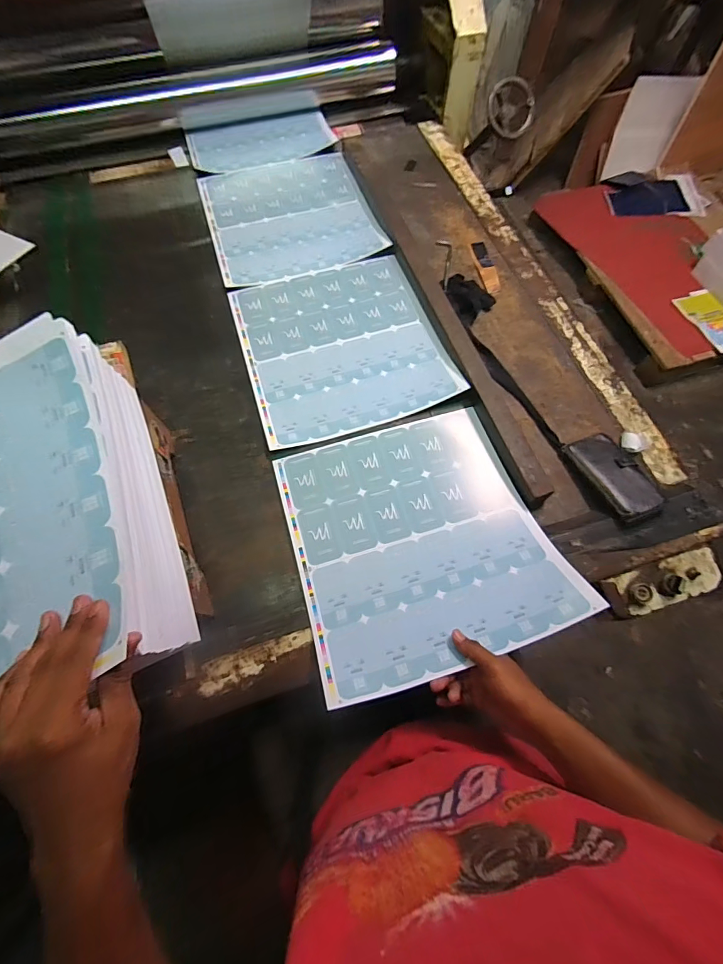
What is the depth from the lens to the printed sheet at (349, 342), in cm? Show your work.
Edges: (265, 439), (469, 384)
Real span across the view ≈ 40.1 cm
Span in pixels = sqrt((469 - 265)^2 + (439 - 384)^2) = 211 px
Focal length ≈ 420 px
Distance from the camera = focal length * real span / span in pixels = 420 * 40.1 / 211 = 79.8 cm
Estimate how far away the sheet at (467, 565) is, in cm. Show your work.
Edges: (321, 684), (608, 604)
Real span across the view ≈ 43.7 cm
Span in pixels = sqrt((608 - 321)^2 + (684 - 604)^2) = 298 px
Distance from the camera = focal length * real span / span in pixels = 420 * 43.7 / 298 = 61.6 cm
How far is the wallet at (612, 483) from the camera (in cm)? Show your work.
Edges: (597, 434), (633, 522)
Real span across the view ≈ 15.1 cm
Span in pixels = sqrt((633 - 597)^2 + (522 - 434)^2) = 95 px
Distance from the camera = focal length * real span / span in pixels = 420 * 15.1 / 95 = 66.8 cm
